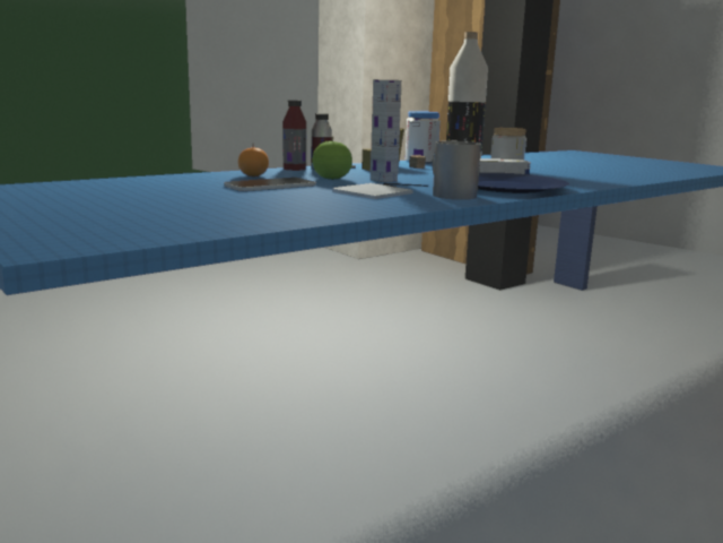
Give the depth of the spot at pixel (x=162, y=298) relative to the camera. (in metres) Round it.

around 2.6 m

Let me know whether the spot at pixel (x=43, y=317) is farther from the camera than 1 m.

yep

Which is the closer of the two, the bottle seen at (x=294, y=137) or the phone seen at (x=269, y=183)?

the phone

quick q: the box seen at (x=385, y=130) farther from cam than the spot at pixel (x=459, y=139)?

nope

